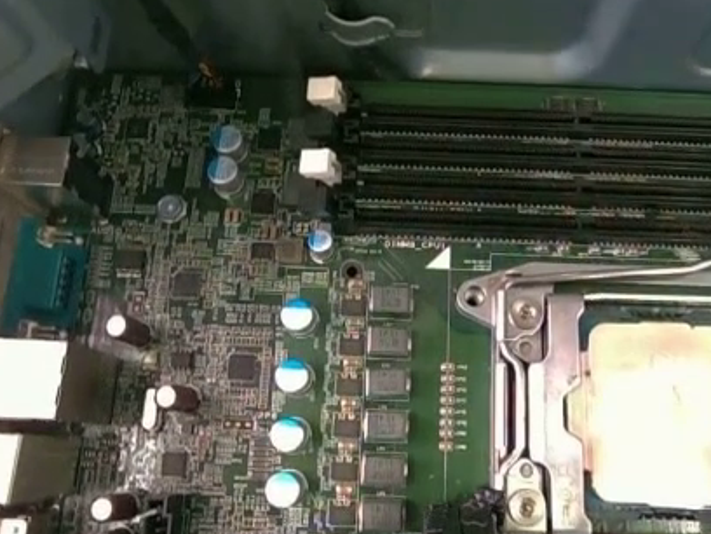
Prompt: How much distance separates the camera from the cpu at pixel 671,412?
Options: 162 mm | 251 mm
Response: 162 mm

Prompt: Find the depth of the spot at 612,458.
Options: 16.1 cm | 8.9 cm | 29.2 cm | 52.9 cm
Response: 16.1 cm

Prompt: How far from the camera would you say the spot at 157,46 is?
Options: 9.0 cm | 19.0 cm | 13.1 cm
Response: 19.0 cm

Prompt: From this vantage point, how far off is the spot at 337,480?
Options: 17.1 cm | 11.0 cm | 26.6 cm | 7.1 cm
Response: 17.1 cm

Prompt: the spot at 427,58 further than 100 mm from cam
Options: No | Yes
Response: Yes

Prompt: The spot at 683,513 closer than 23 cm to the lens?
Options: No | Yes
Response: Yes

